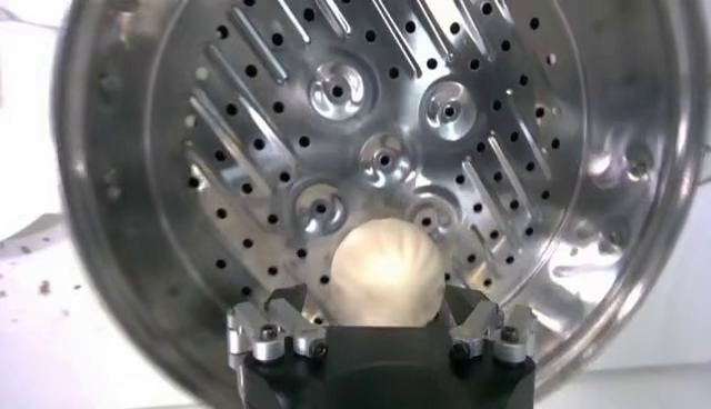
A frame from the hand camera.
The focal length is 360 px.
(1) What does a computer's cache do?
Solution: It keeps frequently used data close at hand so that it can be accessed faster.
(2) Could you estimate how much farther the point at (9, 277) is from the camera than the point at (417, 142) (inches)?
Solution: About 4.8 inches further away.
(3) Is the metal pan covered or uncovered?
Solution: Uncovered
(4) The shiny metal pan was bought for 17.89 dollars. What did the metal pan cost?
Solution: 17.89 dollars
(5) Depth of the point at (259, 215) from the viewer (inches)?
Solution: 9.3 inches.
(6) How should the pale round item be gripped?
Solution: Hold it gently but securely, so that it isn't squashed or dropped.
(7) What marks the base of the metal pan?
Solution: It has many small round holes, along with raised diagonal ridges and round dimples.
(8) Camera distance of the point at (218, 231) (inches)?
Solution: 9.1 inches, roughly.
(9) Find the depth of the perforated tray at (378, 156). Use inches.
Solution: The depth is 9.4 inches.
